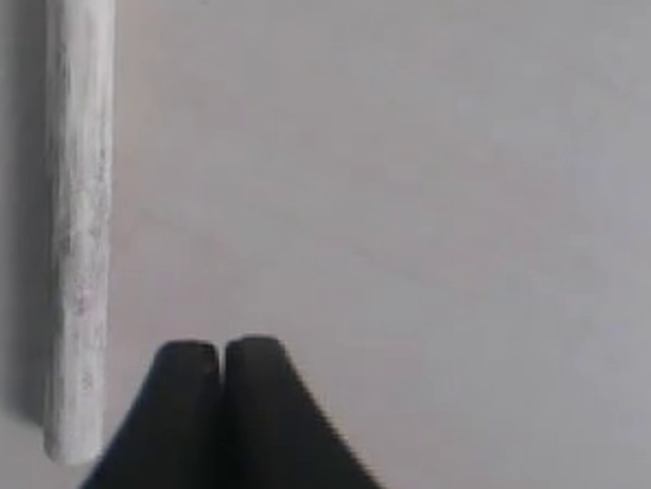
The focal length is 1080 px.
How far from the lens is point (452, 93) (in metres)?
0.23

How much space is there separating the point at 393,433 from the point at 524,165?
72mm

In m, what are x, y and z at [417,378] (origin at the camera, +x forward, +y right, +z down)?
(0.260, 0.021, 0.030)

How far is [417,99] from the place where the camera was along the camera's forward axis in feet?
0.76

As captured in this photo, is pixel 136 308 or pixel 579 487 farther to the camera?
pixel 579 487

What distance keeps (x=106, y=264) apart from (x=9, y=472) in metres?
0.06

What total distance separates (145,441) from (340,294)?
0.15 m

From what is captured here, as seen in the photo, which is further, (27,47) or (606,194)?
(606,194)

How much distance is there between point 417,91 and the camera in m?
0.23

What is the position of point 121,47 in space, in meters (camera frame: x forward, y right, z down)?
(0.221, -0.042, -0.041)

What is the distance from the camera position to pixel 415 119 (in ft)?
0.77

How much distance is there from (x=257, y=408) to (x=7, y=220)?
14.9cm

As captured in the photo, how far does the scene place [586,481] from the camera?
27.6cm

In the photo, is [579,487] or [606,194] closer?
[606,194]

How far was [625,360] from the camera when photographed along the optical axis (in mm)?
262

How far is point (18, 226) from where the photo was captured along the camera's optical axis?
0.23 meters

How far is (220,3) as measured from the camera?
0.22 meters

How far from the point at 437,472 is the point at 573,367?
41 millimetres

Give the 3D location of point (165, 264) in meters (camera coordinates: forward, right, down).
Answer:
(0.242, -0.036, 0.005)

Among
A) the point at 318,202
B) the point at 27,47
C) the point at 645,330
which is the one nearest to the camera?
the point at 27,47

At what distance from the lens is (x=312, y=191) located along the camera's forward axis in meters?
0.24

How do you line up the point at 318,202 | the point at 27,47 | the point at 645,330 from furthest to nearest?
the point at 645,330 → the point at 318,202 → the point at 27,47

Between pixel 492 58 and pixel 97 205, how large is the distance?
0.291ft
